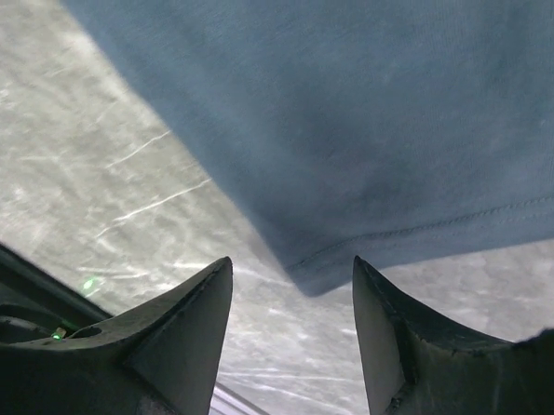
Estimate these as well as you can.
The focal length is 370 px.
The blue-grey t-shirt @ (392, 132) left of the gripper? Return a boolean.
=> False
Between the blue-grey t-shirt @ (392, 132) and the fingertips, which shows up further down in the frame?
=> The fingertips
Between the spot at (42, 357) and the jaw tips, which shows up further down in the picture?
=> The spot at (42, 357)
